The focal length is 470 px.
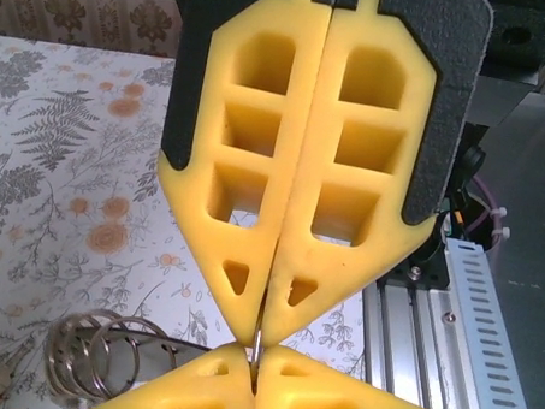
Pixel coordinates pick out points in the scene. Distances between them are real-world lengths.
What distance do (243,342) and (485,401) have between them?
38.3cm

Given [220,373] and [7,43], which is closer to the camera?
[220,373]

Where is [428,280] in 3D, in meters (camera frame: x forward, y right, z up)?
(0.463, 0.151, -0.074)

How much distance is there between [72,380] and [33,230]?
170mm

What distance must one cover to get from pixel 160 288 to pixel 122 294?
0.115 ft

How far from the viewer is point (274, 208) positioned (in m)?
0.08

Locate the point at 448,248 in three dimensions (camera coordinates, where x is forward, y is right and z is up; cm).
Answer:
(50.6, 18.5, -4.6)

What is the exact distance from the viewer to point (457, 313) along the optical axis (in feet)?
1.48

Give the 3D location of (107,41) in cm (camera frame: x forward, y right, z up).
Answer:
(75.9, -27.5, 27.2)

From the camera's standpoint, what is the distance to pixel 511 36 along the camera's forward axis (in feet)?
0.36

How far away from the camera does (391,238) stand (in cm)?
8.2

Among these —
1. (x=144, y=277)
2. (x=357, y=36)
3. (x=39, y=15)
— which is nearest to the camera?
(x=357, y=36)

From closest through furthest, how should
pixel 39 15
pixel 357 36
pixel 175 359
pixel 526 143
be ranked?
pixel 357 36, pixel 175 359, pixel 526 143, pixel 39 15

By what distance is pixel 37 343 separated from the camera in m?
0.38

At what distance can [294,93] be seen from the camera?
0.08m

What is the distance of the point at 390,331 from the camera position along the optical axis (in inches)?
16.93

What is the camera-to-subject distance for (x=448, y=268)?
48.5cm

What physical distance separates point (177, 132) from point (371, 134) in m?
0.04

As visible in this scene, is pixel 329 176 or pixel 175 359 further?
pixel 175 359

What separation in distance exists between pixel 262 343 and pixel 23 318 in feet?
1.25

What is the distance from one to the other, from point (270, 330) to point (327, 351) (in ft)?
1.13

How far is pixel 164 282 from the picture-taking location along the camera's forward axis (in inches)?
17.15

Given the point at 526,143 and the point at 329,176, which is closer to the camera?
the point at 329,176
